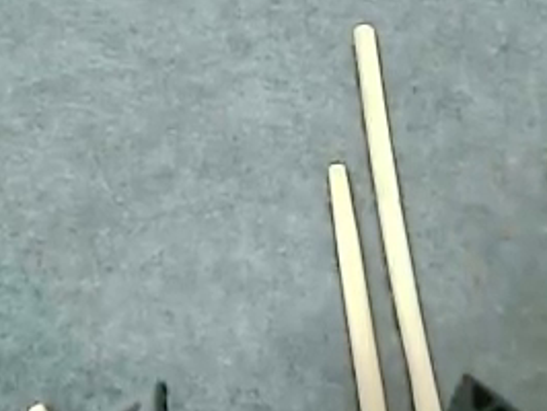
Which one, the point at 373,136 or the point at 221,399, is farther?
the point at 373,136

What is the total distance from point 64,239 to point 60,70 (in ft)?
0.160

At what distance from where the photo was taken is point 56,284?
21.9 centimetres

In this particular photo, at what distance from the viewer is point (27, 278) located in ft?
0.721

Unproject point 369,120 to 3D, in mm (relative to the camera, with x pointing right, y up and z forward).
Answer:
(25, 22, 242)

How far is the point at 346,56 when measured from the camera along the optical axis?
252 millimetres

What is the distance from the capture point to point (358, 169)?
23.7 centimetres

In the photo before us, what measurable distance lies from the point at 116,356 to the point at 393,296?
6.7 cm

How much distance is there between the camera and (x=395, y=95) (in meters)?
0.247

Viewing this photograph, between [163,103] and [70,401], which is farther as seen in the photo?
[163,103]

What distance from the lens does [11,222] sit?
22.6 cm

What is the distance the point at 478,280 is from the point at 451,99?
5.1 cm

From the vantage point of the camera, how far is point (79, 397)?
0.208 meters

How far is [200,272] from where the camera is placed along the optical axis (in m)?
0.223

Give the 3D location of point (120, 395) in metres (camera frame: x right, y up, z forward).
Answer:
(-0.035, -0.043, 0.208)

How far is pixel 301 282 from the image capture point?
223 millimetres

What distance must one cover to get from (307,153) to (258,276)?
3.6cm

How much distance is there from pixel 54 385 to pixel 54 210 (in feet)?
0.146

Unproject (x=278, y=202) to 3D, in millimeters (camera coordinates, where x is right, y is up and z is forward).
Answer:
(1, 1, 232)

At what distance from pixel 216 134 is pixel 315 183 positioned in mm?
29
